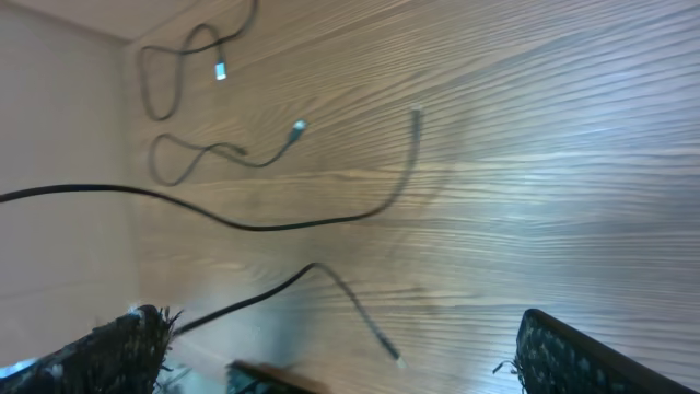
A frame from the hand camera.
Q1. How much distance separates the camera from the point at (622,151)? Give it in inches.
A1. Roughly 13.5 in from the viewpoint.

Q2. How much distance separates the camera from the point at (126,145)? Give it in inches.
A2. Roughly 37.0 in from the viewpoint.

Q3. How much distance separates the camera from the point at (39,349)? Give it in inches.
A3. Roughly 30.9 in from the viewpoint.

Q4. How much distance separates the camera from the point at (39,228)? Give it in inches.
A4. Roughly 31.1 in from the viewpoint.

